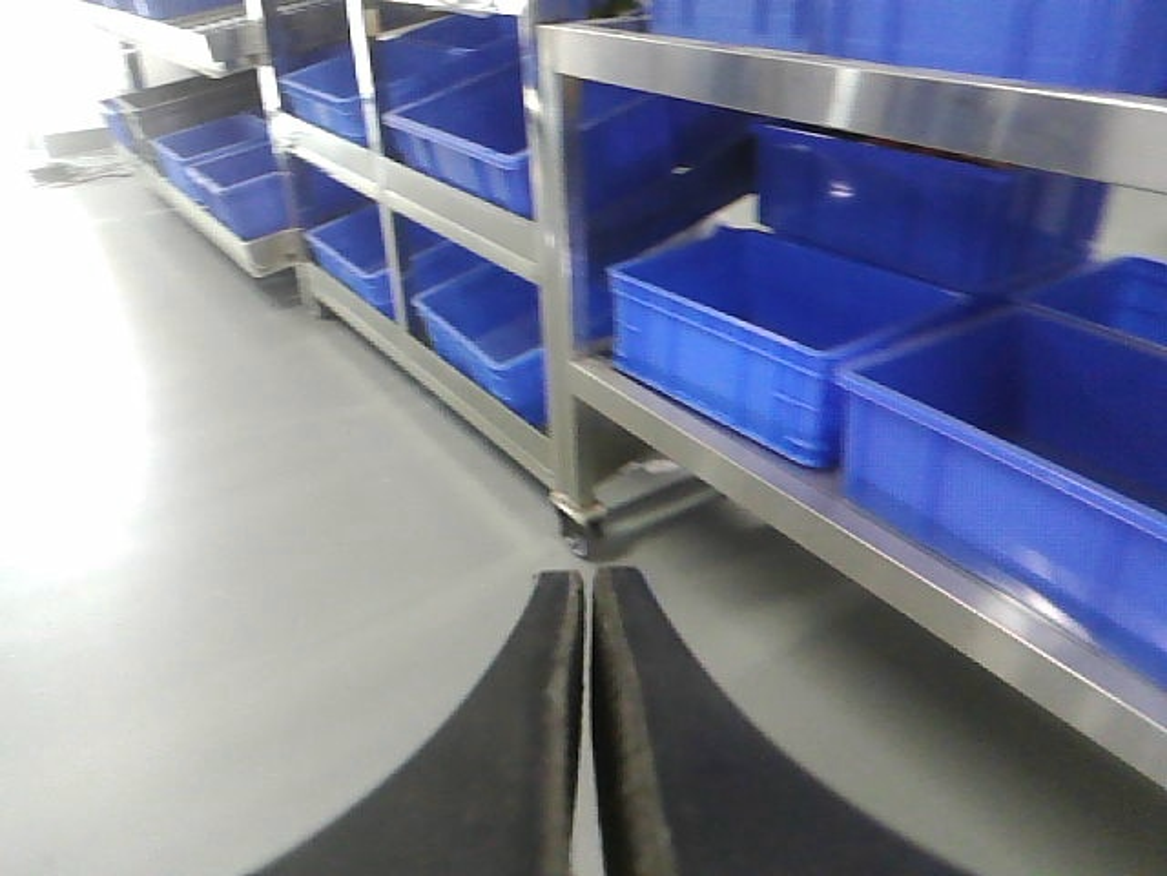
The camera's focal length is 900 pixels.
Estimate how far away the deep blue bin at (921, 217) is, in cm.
134.5
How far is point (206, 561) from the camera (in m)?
1.65
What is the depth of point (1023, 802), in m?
1.16
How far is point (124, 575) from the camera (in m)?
1.62
